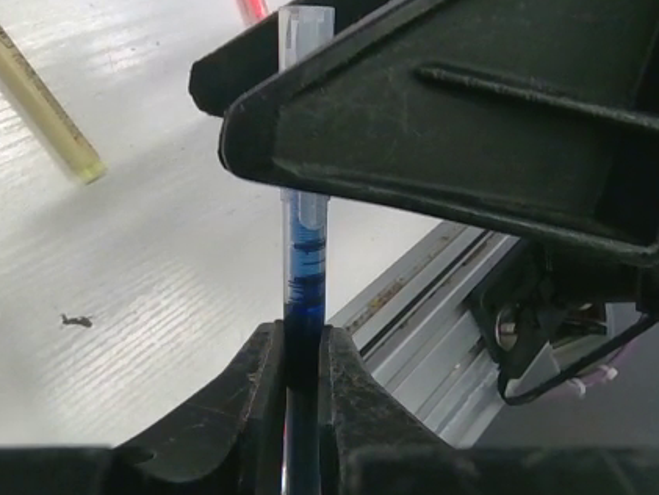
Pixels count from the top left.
(1) The blue pen at (302, 278) — depth? Reply in plain English.
Solution: Estimated at 13.6 cm.
(2) Find the distance between pixel (520, 326) and the camera. Reply in plain English.
Solution: 41.2 cm from the camera.
(3) pixel (91, 149) further than 40 cm from cam
Return a boolean.
Solution: false
(4) What's the camera's distance to pixel (620, 364)? Reply in plain English.
Solution: Estimated at 50.3 cm.
(5) Camera-wise, pixel (628, 281) or pixel (448, 113), which is closer? Reply in plain English.
Solution: Pixel (448, 113) is closer.
(6) Give me the depth of pixel (69, 157). Reply in plain English.
Solution: I'd estimate 23.7 cm.
(7) What's the depth to pixel (118, 370)? Reply in plain English.
Solution: Close to 24.5 cm.
(8) Give me the direct distance from pixel (448, 113) to the blue pen at (302, 278). Reply in plain English.
Solution: Approximately 5.0 cm.
